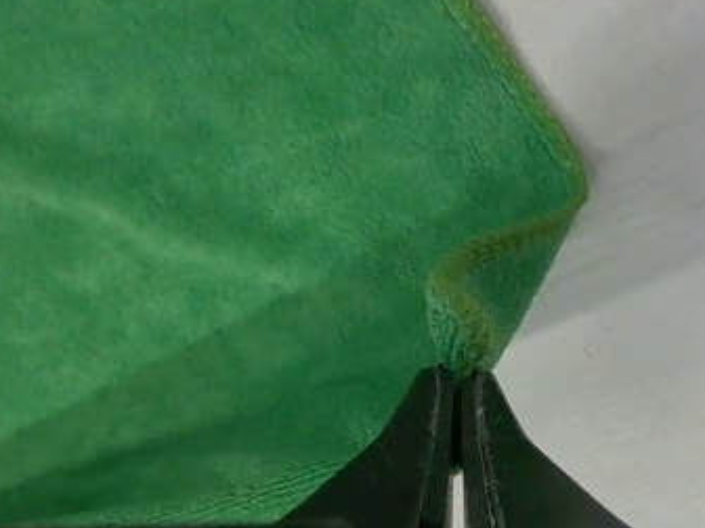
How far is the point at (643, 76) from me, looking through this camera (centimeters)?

It's roughly 17.8 centimeters from the lens.

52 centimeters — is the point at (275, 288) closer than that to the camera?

Yes.

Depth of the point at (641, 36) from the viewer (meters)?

About 0.174 meters.

